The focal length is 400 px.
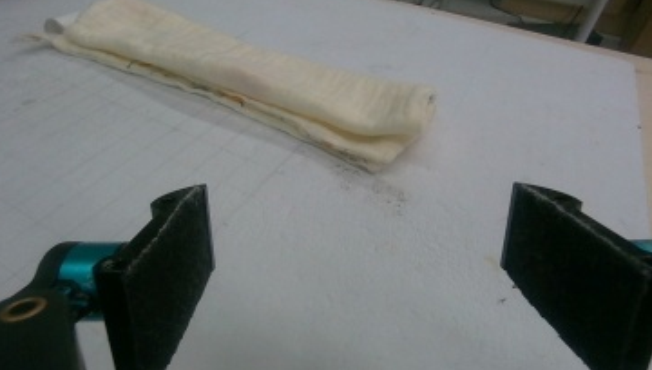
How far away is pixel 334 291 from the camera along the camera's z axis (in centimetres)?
17.5

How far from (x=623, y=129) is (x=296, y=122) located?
237 mm

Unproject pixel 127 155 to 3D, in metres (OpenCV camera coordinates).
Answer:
(-0.119, -0.018, 0.232)

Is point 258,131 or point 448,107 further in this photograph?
point 448,107

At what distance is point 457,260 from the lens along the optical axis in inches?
7.56

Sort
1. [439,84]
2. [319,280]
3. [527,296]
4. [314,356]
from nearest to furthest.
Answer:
[527,296], [314,356], [319,280], [439,84]

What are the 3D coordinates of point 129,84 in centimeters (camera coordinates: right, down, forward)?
(-14.7, -7.5, 29.1)

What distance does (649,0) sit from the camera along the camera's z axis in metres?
1.862

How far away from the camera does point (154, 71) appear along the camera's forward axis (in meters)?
0.294

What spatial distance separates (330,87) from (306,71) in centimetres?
2.3

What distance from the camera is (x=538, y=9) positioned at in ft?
7.337

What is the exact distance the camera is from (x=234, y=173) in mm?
227

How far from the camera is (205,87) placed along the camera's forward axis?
0.923 ft

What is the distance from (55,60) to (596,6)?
1883 millimetres

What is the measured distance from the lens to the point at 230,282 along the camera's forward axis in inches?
6.87

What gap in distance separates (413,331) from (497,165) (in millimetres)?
131

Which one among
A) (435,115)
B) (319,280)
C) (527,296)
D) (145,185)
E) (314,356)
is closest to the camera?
(527,296)

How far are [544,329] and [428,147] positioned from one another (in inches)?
4.94

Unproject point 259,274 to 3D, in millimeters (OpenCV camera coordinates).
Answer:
(-30, 41, 178)

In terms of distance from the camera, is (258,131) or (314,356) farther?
(258,131)

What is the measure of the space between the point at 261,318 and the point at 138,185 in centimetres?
10.7

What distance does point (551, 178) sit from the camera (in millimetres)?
242

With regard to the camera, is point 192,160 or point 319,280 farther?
point 192,160
